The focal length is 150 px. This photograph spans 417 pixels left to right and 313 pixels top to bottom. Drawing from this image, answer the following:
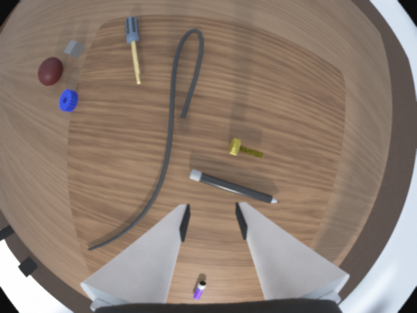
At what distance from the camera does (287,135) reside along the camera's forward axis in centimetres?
14.2

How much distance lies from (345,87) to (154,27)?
0.857ft

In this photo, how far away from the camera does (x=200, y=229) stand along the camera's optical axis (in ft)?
0.493

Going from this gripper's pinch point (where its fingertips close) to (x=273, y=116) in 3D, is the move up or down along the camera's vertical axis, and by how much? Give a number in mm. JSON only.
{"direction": "up", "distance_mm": 82}

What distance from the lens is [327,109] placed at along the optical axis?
141 millimetres

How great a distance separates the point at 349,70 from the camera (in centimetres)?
13.6

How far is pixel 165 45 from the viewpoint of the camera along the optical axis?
124 mm

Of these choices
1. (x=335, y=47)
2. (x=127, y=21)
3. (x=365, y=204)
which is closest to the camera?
(x=127, y=21)

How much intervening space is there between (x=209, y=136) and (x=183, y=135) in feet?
0.078

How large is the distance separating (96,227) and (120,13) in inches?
11.12

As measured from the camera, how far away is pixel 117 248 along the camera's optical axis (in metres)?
0.150

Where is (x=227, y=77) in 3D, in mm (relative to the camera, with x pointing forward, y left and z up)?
(132, -18, 75)

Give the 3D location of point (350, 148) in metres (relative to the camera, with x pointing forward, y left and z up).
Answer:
(0.150, -0.204, 0.012)

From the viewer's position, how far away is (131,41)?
0.112 metres

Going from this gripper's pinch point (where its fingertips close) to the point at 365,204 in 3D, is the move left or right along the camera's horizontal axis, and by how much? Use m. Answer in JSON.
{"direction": "right", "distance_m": 0.298}

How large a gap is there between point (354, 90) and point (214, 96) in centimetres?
22.1

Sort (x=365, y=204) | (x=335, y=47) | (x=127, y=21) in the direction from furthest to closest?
1. (x=365, y=204)
2. (x=335, y=47)
3. (x=127, y=21)

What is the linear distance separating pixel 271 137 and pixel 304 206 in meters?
0.099

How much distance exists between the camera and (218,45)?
12.7 centimetres

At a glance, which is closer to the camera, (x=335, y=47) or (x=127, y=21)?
(x=127, y=21)

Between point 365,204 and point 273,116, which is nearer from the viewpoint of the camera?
point 273,116

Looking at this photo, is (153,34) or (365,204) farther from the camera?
(365,204)

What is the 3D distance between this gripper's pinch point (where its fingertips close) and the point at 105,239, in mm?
157

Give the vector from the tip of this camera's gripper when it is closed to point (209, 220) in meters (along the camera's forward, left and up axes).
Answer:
(0.032, 0.002, -0.025)

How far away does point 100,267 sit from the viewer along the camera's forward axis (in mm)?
155

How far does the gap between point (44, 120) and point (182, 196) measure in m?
0.232

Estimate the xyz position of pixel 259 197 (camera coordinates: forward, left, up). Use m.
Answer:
(0.139, -0.049, -0.040)
